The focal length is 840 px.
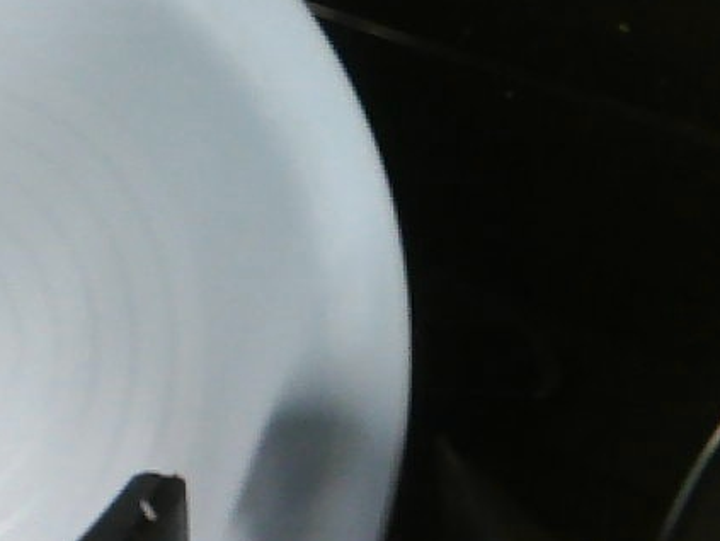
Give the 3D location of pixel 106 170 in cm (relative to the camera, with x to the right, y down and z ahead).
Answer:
(-4.4, -1.7, 14.4)

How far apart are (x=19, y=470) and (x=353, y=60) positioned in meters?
0.09

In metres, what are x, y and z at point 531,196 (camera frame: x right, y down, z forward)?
(0.028, -0.012, 0.141)

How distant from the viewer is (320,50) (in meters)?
0.13

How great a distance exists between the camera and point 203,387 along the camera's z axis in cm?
13.4

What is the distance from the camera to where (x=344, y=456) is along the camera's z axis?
0.12 m

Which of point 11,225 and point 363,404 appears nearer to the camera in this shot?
point 363,404

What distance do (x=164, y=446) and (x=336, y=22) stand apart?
3.08 inches

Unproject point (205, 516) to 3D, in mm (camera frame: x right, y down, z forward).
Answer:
(-24, 38, 125)

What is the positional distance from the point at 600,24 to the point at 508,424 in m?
0.07

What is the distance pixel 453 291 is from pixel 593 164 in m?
0.03

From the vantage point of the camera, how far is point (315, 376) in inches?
4.82

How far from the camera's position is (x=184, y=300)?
0.14 meters

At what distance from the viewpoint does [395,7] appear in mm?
147

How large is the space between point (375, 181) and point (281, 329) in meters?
0.03

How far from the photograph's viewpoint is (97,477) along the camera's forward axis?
0.14m

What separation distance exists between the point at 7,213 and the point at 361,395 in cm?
7.4

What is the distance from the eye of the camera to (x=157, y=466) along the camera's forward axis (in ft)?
0.44

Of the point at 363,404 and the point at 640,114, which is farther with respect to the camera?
the point at 640,114

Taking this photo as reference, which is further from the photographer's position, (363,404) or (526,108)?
(526,108)

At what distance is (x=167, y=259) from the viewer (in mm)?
140
